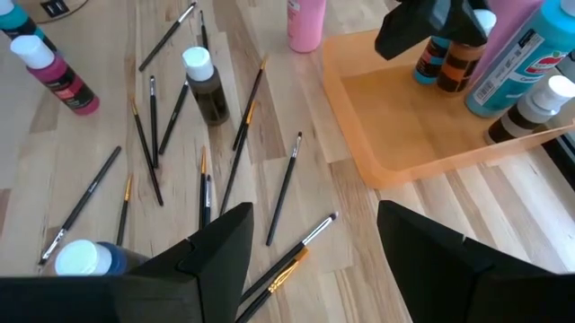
1. What's the camera depth reading for point (101,46)?
41.9 cm
2. From where this photo was taken, how far away is point (414,126)?
37.3 cm
3. Point (110,262) further away than point (230,182)? Return a boolean.
false
4. What distance separates point (101,46) from point (71,229)?
27.1 cm
5. Tell me how far into the scene point (29,274) sits, measured from the camera.
28.3 cm
6. Less than 60 cm from the camera: is that where point (508,227) is? Return a boolean.
true
7. From where this photo was taken, how far away is point (71,229)?
30.3 cm
